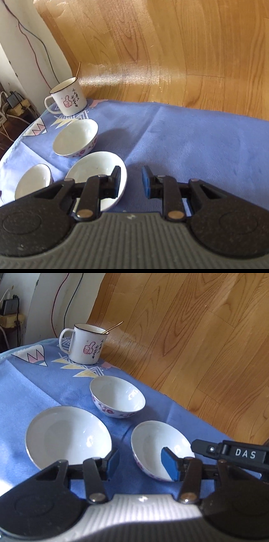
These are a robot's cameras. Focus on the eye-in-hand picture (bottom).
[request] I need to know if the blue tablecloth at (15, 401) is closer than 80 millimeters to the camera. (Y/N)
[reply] N
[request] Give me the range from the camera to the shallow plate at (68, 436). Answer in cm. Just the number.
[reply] 16.8
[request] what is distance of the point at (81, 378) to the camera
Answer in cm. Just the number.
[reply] 29.0
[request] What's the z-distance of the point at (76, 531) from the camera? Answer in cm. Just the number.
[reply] 3.8
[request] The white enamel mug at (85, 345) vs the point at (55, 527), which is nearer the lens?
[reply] point at (55, 527)
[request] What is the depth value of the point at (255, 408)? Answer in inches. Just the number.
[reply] 14.4
